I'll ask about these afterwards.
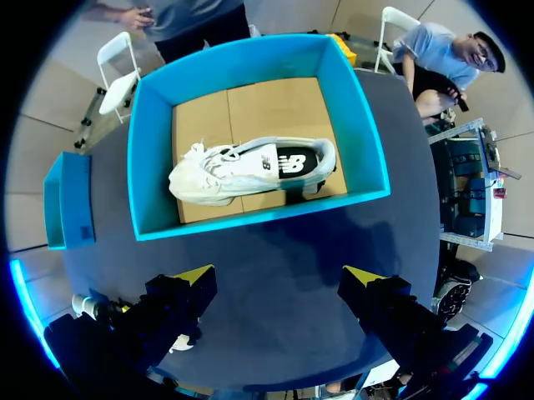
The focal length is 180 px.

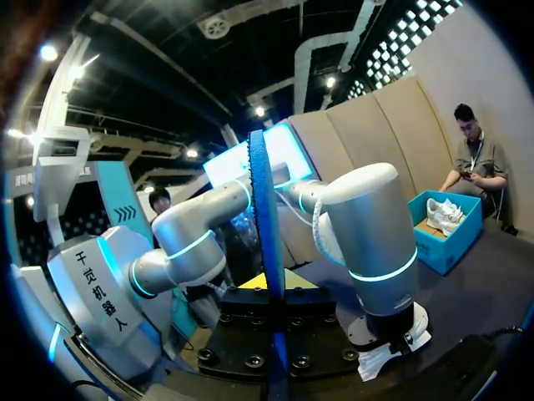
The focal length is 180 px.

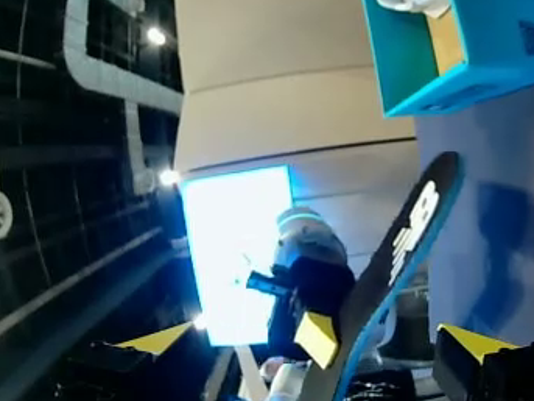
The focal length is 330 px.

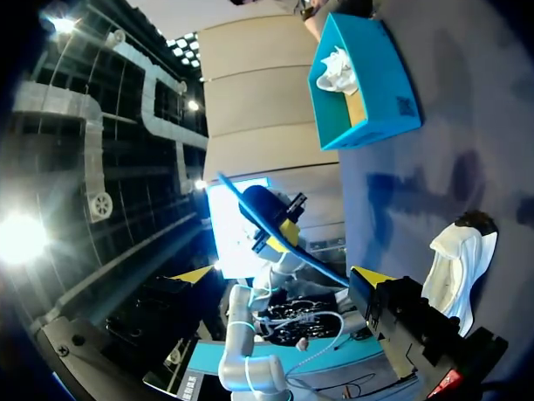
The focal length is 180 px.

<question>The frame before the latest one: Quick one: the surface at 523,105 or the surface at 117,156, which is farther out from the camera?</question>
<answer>I'd go with the surface at 117,156.</answer>
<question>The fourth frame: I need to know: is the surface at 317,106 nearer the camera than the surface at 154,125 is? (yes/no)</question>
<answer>Yes.</answer>
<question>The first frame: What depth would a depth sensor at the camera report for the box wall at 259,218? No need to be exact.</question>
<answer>Roughly 8 inches from the viewpoint.</answer>
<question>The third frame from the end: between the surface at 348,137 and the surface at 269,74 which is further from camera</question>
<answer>The surface at 269,74 is further away.</answer>
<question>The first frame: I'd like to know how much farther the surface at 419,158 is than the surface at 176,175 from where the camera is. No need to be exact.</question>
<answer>Estimated 3 inches.</answer>
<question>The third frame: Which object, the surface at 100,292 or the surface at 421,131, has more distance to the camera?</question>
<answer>Looks like the surface at 100,292.</answer>
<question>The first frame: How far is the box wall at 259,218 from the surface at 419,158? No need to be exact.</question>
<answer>Straight line: 18 inches.</answer>
